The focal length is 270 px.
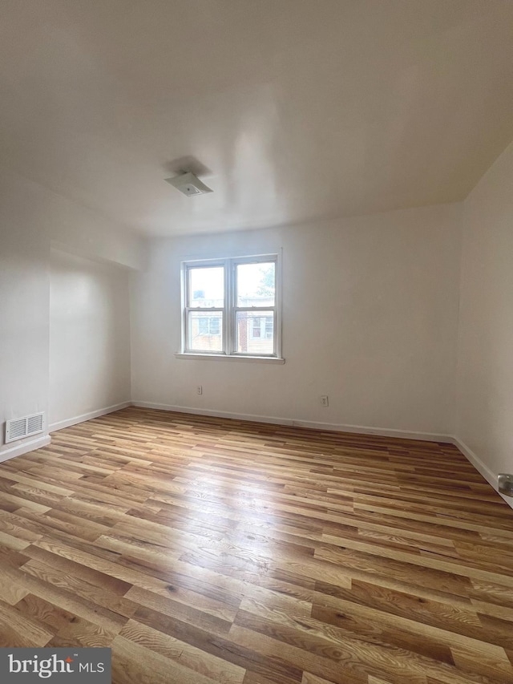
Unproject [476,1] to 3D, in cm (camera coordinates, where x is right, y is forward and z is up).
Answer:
(92, 113, 142)

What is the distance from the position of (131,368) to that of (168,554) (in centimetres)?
347

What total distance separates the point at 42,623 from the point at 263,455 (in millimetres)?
1880

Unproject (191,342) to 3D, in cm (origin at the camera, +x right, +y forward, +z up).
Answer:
(-100, 422, -1)

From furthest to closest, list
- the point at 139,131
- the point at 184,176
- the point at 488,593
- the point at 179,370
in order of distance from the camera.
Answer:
the point at 179,370 > the point at 184,176 > the point at 139,131 > the point at 488,593

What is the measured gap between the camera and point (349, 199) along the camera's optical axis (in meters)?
2.87

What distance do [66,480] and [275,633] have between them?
1.99 meters

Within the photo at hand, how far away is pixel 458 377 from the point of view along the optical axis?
116 inches

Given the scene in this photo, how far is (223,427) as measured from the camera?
3.52 m

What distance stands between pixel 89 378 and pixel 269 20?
13.2 feet

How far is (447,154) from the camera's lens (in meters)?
2.12

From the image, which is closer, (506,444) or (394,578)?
(394,578)

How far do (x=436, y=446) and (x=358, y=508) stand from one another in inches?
64.5

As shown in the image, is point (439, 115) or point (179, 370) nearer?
point (439, 115)

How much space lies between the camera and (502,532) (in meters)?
1.67

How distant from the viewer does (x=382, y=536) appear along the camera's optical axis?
1643mm

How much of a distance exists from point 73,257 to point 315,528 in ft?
13.1

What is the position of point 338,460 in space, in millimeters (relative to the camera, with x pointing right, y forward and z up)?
(797, 2643, -1151)

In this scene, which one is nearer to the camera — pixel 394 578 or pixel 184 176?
pixel 394 578

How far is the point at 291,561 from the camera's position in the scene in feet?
4.77

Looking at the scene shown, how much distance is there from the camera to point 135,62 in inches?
55.9

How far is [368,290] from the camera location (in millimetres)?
3256

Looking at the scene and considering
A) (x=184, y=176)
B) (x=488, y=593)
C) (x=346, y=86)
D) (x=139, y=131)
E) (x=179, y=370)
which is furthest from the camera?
(x=179, y=370)
